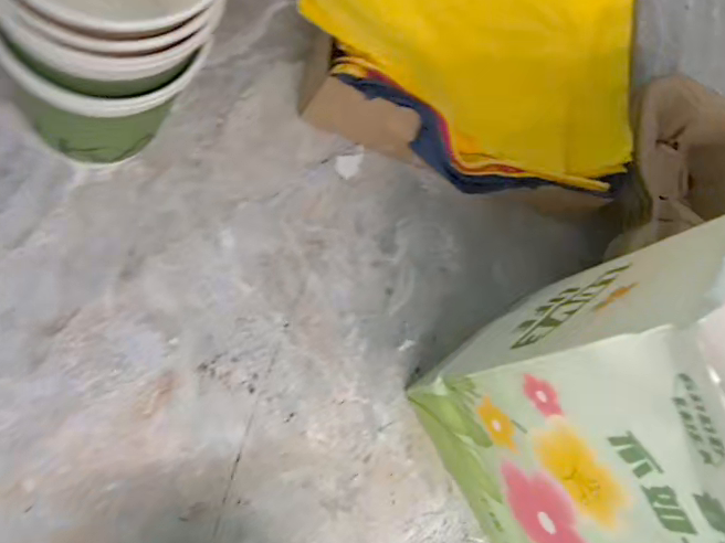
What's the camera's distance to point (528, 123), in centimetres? 47.8 cm
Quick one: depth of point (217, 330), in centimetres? 43.2 cm
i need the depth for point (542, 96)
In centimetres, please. 48.8 cm
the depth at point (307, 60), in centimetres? 48.1 cm
